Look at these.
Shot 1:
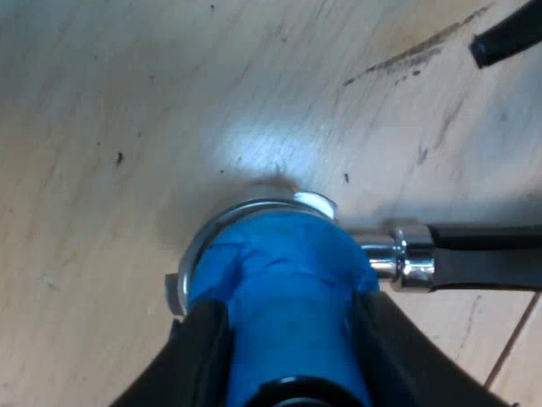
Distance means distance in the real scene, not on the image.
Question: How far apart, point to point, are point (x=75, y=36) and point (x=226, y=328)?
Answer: About 13.2 centimeters apart.

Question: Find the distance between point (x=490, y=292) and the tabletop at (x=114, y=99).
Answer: approx 16.6 centimeters

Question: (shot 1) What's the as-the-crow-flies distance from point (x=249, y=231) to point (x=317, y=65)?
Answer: approx 9.2 centimeters

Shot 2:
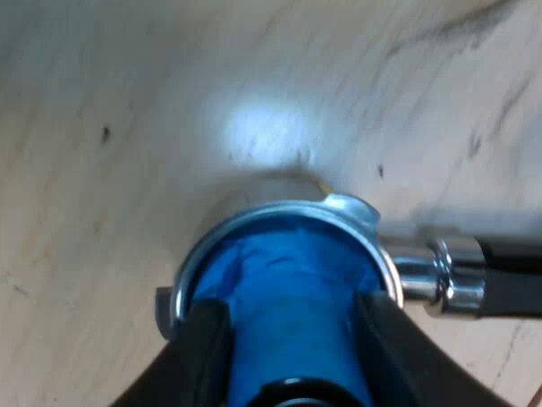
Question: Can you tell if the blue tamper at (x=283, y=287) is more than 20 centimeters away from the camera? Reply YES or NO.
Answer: NO

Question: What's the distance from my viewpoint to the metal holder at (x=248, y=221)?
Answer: Roughly 13.0 centimeters from the viewpoint.

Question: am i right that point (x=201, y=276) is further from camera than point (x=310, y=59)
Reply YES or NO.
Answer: NO

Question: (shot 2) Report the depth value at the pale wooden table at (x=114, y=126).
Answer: Roughly 15.8 centimeters.

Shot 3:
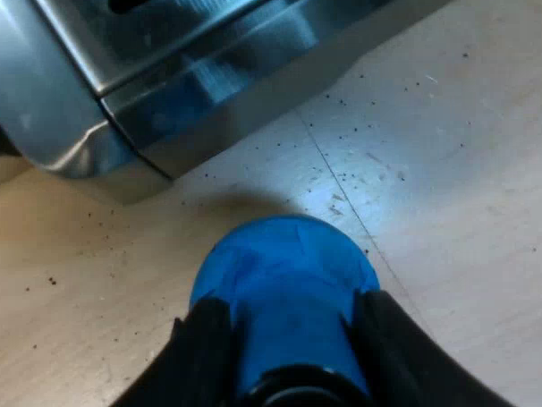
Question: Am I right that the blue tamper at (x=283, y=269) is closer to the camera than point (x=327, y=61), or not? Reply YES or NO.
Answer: YES

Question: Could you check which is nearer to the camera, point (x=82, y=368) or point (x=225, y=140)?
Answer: Going with point (x=225, y=140).

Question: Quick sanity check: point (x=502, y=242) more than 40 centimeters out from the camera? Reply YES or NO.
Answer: NO

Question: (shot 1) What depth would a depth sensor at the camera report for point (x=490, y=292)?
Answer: Depth: 22.4 centimeters.

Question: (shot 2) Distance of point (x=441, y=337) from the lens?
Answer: 18.6 centimeters.

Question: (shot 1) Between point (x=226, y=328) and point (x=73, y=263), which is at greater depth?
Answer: Point (x=73, y=263), by depth.

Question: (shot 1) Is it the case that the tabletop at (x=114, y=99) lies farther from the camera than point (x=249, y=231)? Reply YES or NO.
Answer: YES

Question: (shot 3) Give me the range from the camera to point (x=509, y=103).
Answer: Roughly 18.6 centimeters from the viewpoint.

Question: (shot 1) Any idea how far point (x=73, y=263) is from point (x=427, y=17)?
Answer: approx 16.0 centimeters

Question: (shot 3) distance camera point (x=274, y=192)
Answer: I'd estimate 18.1 centimeters.

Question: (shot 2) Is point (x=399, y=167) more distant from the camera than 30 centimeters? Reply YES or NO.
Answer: NO

